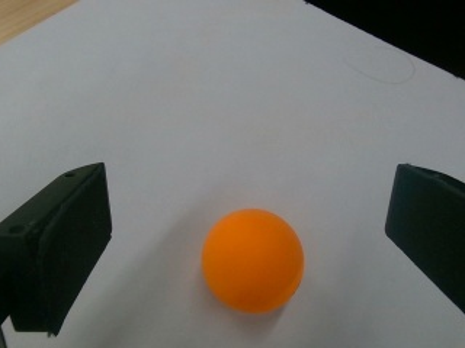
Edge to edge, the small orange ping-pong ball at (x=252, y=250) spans 3.8 cm.
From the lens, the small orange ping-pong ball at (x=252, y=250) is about 11.3 cm away.
